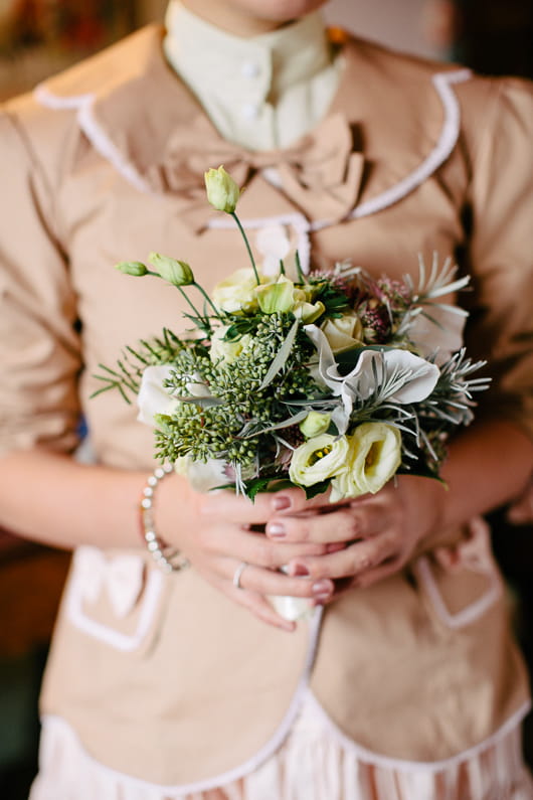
> Depth reading at the bridal bouquet at (298,375)?
The camera depth at the bridal bouquet at (298,375) is 0.663 metres.
> Given the beaded bracelet at (149,531) and the spot at (260,299), return the one farther from the camera.
Out of the beaded bracelet at (149,531) and the spot at (260,299), the one further from the camera is the beaded bracelet at (149,531).
> Given the spot at (219,422) and the scalloped collar at (168,113), return the one closer to the camera.
The spot at (219,422) and the scalloped collar at (168,113) differ in depth, and the closer of them is the spot at (219,422).
